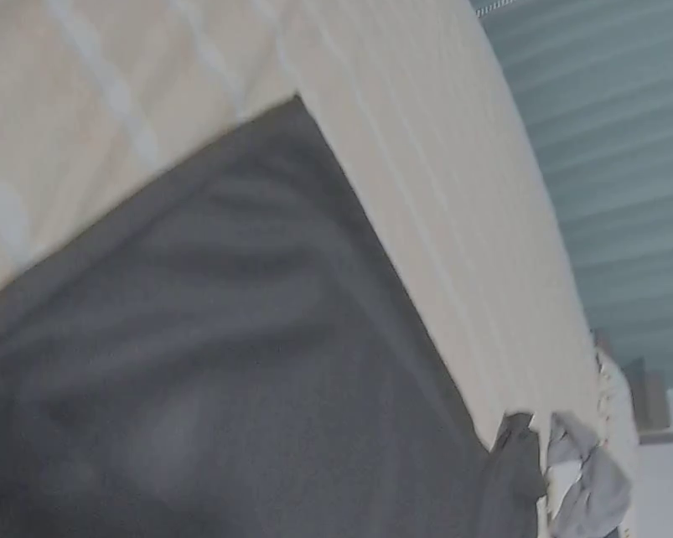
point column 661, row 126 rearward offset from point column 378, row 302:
37.4 inches.
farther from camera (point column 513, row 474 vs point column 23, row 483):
Point column 513, row 474.
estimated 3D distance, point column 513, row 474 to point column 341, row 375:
12.6 inches.
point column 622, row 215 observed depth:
56.8 inches.
